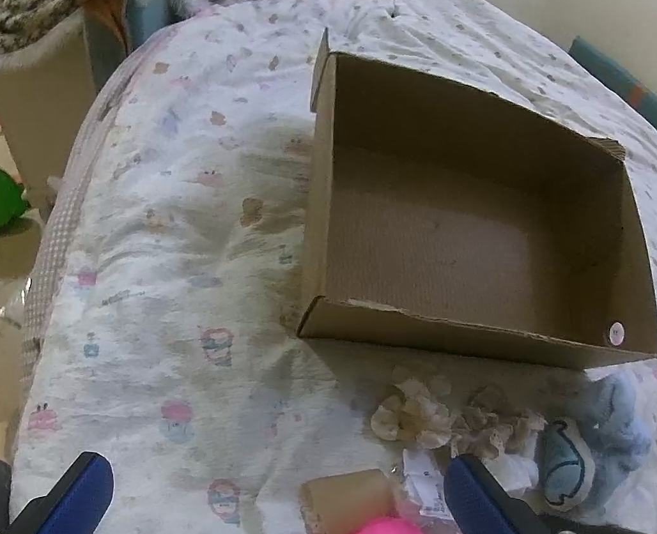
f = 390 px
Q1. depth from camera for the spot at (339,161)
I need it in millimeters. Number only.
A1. 339

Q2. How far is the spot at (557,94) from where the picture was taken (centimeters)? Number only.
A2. 91.4

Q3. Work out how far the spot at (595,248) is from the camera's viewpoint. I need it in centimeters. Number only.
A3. 32.5

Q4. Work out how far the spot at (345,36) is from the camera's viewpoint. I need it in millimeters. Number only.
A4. 842

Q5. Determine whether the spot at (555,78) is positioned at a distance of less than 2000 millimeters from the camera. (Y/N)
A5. Y

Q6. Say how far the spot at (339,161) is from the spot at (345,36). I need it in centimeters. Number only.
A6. 69.1

